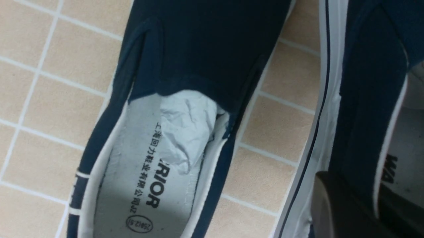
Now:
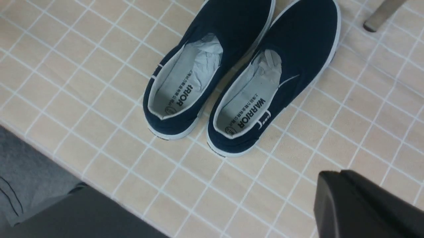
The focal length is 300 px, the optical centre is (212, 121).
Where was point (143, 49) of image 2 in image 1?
[45, 87]
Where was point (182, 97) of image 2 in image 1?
[154, 188]
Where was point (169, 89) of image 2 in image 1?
[124, 179]
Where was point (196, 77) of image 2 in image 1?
[173, 142]
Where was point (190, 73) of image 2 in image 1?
[157, 133]
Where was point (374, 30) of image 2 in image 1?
out of view
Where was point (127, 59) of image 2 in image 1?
[19, 117]
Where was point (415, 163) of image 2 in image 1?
out of view
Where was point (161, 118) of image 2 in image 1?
out of view
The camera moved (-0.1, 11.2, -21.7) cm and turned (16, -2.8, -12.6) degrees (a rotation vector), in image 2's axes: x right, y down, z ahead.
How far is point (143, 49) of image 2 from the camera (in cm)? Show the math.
Match in image 1: (45, 87)
Lens distortion: small
Without the rotation = (45, 87) rotated by (-16, 2.8, 12.6) degrees = (67, 137)
Disparity in y = 137 - 49 = 88 px
Pixels from centre = 137 - 121 = 16 px
Depth = (focal length * move down - pixels from centre * move ahead) / disparity = (300 * 11.2 - 16 * (-21.7)) / 88 = (3360 - (-347.2)) / 88 = 3707.2 / 88 = 42.1 cm
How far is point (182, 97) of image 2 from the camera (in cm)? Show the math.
Match in image 1: (154, 188)
Lens distortion: small
Without the rotation = (154, 188) rotated by (-16, 2.8, 12.6) degrees = (140, 268)
Disparity in y = 268 - 97 = 171 px
Pixels from centre = 268 - 121 = 147 px
Depth = (focal length * move down - pixels from centre * move ahead) / disparity = (300 * 11.2 - 147 * (-21.7)) / 171 = (3360 - (-3189.9)) / 171 = 6549.9 / 171 = 38.3 cm
